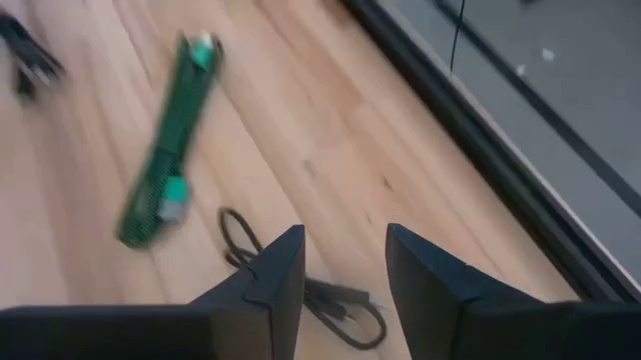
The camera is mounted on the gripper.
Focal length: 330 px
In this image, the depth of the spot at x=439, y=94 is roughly 24.5 centimeters.
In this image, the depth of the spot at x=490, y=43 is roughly 142.0 centimeters.
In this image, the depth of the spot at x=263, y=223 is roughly 21.4 centimeters.
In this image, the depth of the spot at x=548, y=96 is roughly 132.8 centimeters.
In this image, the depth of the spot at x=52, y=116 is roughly 23.5 centimeters.
